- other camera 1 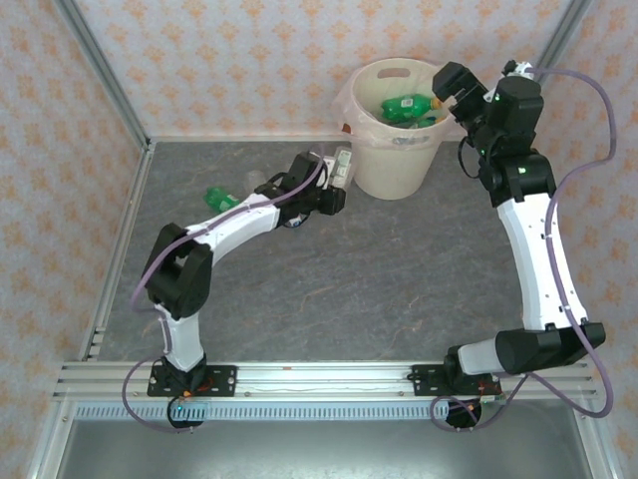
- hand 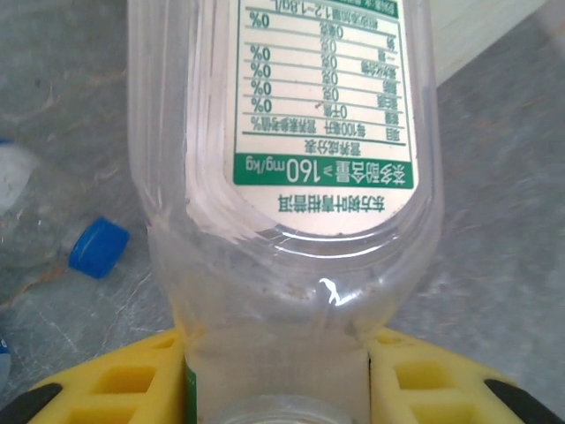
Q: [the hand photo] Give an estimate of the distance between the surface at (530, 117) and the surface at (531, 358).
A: Roughly 0.253 m.
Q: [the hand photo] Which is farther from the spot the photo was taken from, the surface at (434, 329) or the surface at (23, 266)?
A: The surface at (434, 329) is deeper.
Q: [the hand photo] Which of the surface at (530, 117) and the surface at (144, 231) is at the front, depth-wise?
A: The surface at (144, 231) sits closer.
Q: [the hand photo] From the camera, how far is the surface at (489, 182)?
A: It's about 0.328 m away.
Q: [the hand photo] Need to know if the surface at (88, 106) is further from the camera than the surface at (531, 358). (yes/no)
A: No.
